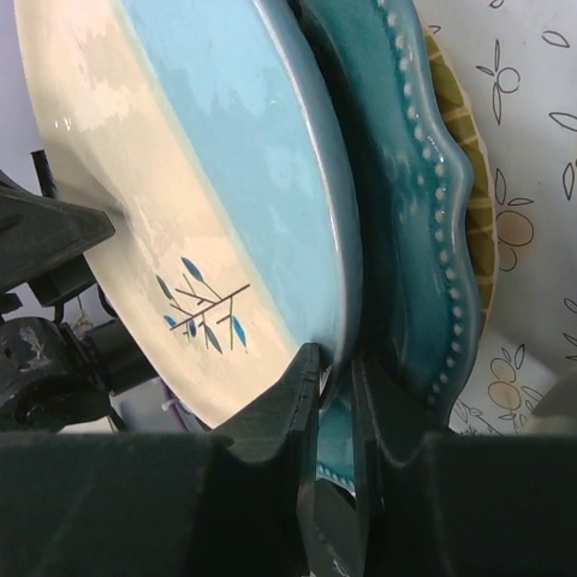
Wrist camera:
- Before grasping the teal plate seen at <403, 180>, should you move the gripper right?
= Yes.
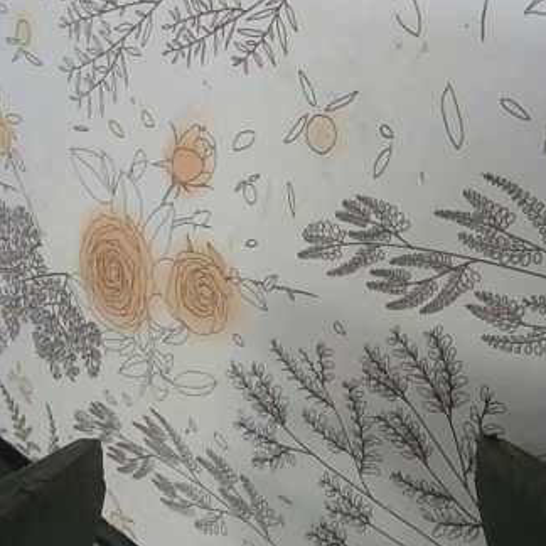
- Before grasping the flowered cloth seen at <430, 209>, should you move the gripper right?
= Yes.
